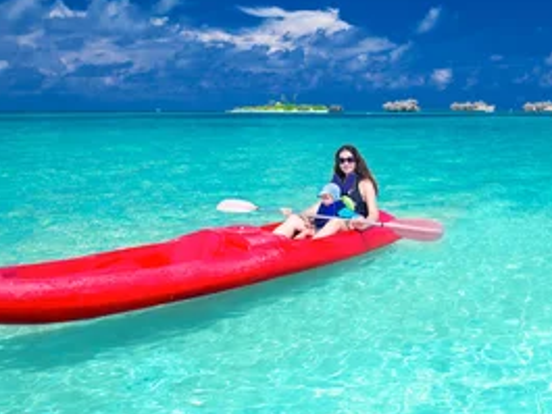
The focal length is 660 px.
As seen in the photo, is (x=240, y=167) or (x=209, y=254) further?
(x=240, y=167)

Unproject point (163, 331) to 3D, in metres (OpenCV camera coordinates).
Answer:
(-1.14, 1.30, 7.11)

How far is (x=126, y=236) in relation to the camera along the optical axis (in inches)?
478

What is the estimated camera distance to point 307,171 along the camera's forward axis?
2464 cm

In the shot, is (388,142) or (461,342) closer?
(461,342)

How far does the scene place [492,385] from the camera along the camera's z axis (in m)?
5.47

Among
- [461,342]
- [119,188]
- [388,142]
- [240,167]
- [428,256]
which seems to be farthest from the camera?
[388,142]

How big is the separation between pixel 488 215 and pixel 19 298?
32.6 feet

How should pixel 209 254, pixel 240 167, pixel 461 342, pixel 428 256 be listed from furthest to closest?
pixel 240 167, pixel 428 256, pixel 209 254, pixel 461 342

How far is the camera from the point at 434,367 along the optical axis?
592 centimetres

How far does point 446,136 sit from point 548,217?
41.4m

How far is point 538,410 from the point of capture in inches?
197

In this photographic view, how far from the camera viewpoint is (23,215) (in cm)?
1470

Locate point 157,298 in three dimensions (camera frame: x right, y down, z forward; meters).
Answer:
(-1.23, 0.97, 7.26)

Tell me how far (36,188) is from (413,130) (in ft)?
175

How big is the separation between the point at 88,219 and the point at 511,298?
9.13 metres

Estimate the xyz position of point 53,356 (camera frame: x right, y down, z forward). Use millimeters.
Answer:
(-2067, 1414, 6581)

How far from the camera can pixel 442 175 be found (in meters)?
22.2

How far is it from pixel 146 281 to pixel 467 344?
332 cm

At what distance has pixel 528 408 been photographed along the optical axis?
5052 mm

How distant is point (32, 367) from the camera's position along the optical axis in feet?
21.0

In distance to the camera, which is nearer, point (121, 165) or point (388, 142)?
point (121, 165)

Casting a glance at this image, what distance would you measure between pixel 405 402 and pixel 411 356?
95 centimetres
